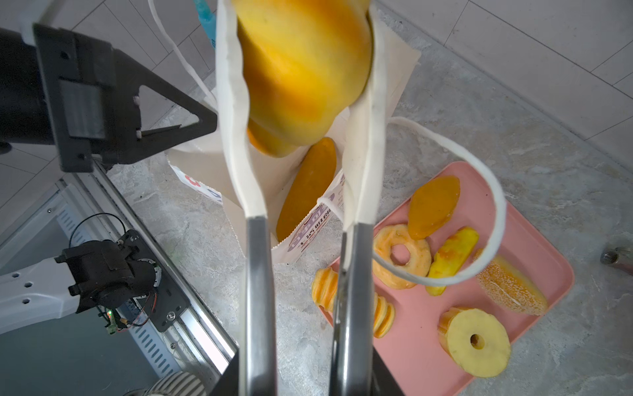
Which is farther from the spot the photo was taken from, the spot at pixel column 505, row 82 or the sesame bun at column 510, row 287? the spot at pixel column 505, row 82
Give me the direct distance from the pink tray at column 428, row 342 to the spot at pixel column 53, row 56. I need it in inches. ~20.2 in
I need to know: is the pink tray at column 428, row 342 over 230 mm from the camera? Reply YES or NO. YES
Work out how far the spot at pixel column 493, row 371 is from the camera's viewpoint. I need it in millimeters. ~322 mm
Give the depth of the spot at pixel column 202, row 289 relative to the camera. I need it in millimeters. ~436 mm
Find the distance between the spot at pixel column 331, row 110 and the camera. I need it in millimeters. ~87 mm
